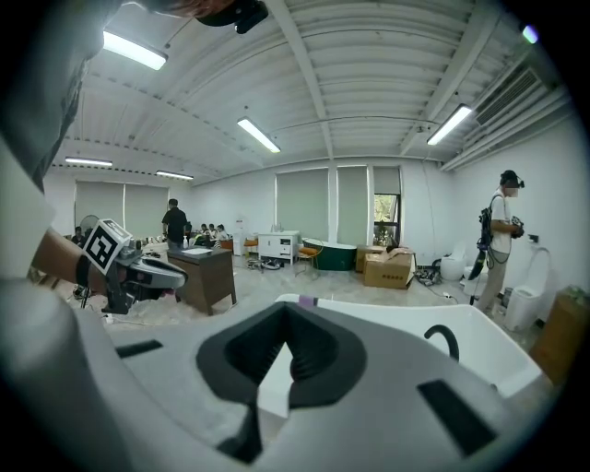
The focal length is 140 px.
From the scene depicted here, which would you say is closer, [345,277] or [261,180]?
[345,277]

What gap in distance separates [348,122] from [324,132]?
18.80 inches

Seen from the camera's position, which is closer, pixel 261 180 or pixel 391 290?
pixel 391 290

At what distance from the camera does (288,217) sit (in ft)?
12.189

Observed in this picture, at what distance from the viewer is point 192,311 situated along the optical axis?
4.628 feet

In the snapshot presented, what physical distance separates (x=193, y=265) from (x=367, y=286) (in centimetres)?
250.2

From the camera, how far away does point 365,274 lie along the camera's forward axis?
2146 millimetres

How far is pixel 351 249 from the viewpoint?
278.3cm

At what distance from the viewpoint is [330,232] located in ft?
11.092

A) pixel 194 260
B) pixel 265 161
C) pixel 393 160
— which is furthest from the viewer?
pixel 265 161

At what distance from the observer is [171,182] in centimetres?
397.1

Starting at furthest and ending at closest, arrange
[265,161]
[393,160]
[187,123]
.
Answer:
[265,161] → [393,160] → [187,123]

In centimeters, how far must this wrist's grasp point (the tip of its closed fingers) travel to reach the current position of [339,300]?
199.1

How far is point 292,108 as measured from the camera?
1676 millimetres

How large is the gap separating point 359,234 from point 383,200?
3.484 feet

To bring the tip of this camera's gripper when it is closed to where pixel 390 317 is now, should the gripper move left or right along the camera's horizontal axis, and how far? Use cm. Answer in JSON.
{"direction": "right", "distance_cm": 63.1}

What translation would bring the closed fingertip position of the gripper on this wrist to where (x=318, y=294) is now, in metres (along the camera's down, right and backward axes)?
(0.816, 0.406, -1.852)

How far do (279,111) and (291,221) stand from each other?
2.515 meters

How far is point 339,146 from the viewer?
277.2 cm

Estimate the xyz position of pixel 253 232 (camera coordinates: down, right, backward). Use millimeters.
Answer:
(-100, -1096, -3960)

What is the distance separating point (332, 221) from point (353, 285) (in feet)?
5.493

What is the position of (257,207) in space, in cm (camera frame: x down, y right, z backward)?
(-82.2, -98.5, -392.1)

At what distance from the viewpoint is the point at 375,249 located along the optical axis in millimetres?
2538

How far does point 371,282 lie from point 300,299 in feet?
5.758

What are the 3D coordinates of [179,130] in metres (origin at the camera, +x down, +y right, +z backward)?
(-1.962, -2.080, -1.768)

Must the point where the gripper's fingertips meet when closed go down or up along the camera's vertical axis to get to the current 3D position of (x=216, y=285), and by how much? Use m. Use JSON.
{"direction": "down", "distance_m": 0.499}

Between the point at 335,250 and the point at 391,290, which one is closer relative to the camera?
the point at 391,290
